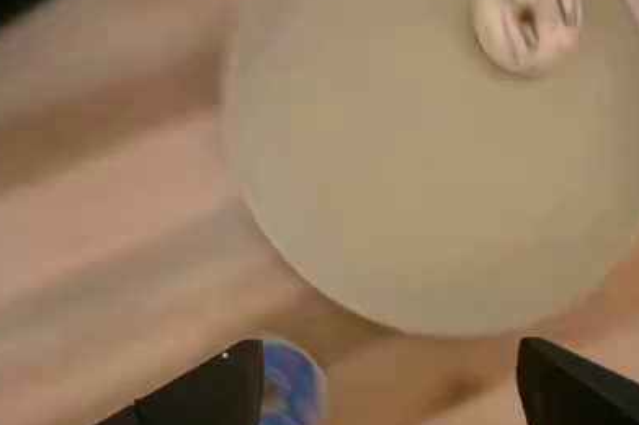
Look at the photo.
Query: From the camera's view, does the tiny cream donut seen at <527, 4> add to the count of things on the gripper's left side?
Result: no
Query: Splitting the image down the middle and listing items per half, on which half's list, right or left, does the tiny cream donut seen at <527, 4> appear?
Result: right
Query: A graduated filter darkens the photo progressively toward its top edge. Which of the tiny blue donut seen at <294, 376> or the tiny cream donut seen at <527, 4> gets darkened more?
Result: the tiny cream donut
